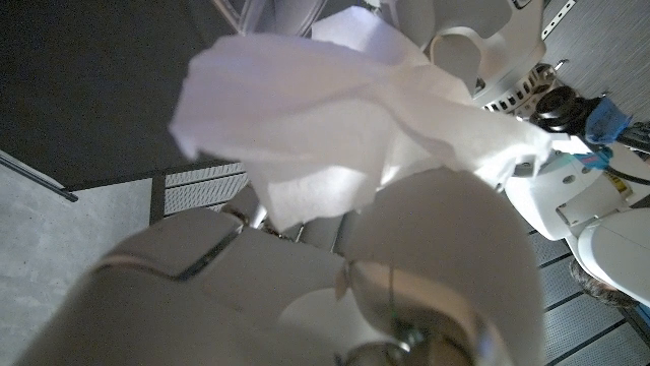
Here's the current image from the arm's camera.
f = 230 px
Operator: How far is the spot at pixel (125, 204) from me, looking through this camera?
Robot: 1.216 meters from the camera.
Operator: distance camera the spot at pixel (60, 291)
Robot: The depth is 0.788 meters.
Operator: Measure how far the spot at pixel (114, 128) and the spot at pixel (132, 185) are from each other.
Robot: The distance is about 0.903 meters.
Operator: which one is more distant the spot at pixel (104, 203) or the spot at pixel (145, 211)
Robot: The spot at pixel (145, 211) is more distant.
